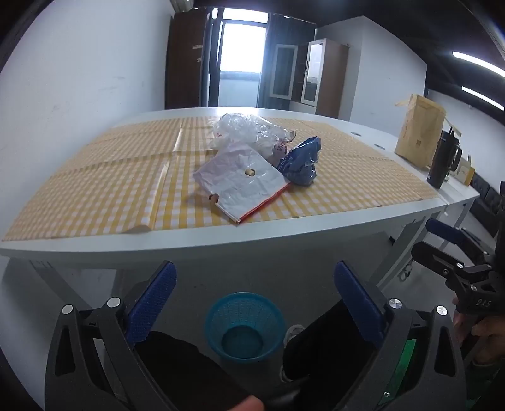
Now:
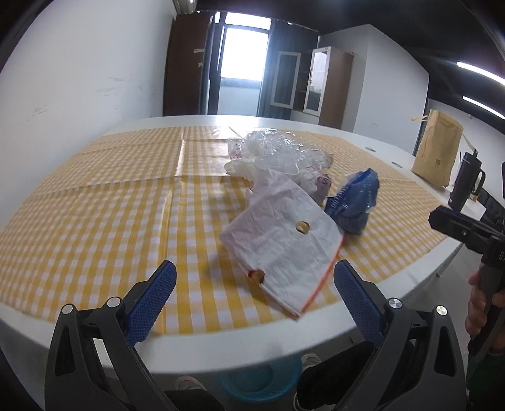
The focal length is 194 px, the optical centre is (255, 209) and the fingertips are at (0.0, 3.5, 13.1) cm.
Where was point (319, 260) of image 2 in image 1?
[261, 193]
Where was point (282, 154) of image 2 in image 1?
[245, 129]
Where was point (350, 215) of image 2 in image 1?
[295, 170]
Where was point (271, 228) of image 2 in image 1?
[227, 171]
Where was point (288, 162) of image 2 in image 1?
[249, 134]
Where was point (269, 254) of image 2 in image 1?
[224, 186]
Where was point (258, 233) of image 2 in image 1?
[217, 174]
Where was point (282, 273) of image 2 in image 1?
[231, 197]
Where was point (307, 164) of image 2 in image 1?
[267, 136]
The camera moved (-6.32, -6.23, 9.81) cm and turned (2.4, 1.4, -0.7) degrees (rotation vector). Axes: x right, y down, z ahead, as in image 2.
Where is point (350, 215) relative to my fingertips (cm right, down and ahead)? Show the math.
Match in image 1: (295, 170)
Lens distortion: too large to triangulate
Depth by eye: about 23.0 cm
Right of the camera: about 12.4 cm
Down from the camera: about 0.8 cm
Offset = (right, down, depth) - fingertips = (12.4, 0.8, 23.0) - (0.0, 3.5, 13.1) = (12.4, -2.7, 9.9) cm
If I closed now, would that point be between the fingertips? no
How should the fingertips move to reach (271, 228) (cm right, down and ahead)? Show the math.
Match in image 1: (227, 171)
Lens distortion: small
With the camera's turn undone = (227, 171) rotated by (-2.4, -1.4, 0.7) degrees = (223, 179)
Shift in y = 179 - 228 = -49 px
Pixels from centre = 179 - 209 = -30 px
Depth = (focal length * move down - pixels from centre * move ahead) / shift = (194 * (-6.23) - (-30) * 9.81) / (-49) = (-1208.62 - (-294.3)) / (-49) = -914.32 / (-49) = 18.7 cm
Right of the camera = (x - centre x) * depth / focal length = (271 - 255) * 18.7 / 194 = 1.5 cm
Down from the camera = (y - centre y) * depth / focal length = (228 - 209) * 18.7 / 194 = 1.8 cm
Offset = (right, down, depth) - fingertips = (1.5, 1.8, 18.7) - (0.0, 3.5, 13.1) = (1.5, -1.7, 5.6) cm
If I closed now, would that point be between the fingertips? no
